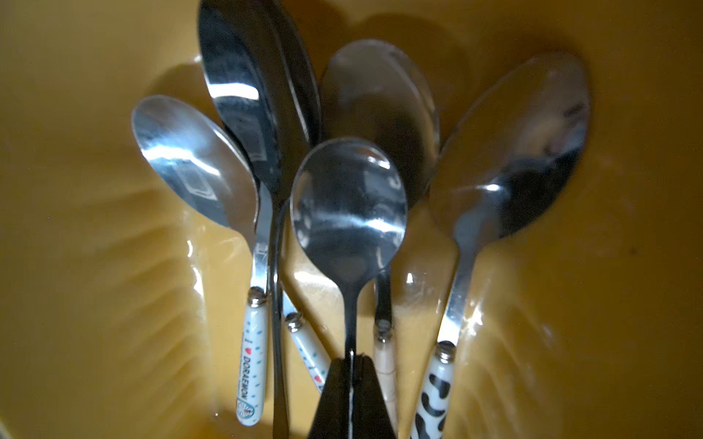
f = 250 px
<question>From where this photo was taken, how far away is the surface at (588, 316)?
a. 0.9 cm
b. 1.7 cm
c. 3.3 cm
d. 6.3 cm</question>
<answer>d</answer>
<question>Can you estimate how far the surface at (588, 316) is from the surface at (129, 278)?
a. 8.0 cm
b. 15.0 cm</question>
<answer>b</answer>
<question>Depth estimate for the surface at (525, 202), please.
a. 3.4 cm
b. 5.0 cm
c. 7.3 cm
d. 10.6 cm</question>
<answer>c</answer>
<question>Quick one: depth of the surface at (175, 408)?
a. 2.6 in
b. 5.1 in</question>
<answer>b</answer>
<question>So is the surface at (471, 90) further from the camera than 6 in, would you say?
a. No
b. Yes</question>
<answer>a</answer>
